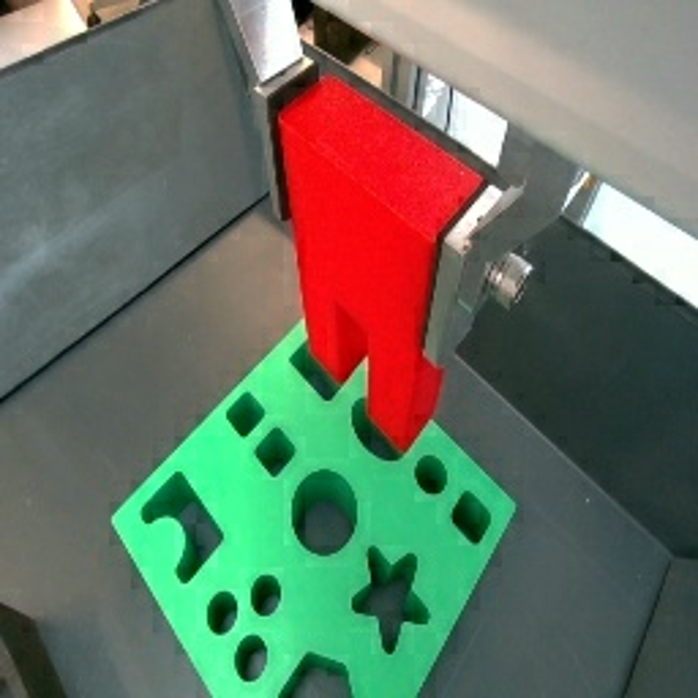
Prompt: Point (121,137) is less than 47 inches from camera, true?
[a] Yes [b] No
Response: a

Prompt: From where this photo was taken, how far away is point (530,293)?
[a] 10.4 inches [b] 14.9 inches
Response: b

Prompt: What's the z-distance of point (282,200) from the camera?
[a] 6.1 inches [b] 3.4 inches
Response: a

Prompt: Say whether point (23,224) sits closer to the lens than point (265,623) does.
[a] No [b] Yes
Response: a

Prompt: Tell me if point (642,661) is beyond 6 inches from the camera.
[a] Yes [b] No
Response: a

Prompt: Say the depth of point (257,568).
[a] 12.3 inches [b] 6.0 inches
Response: a

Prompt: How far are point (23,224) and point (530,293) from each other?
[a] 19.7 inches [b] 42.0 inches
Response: a

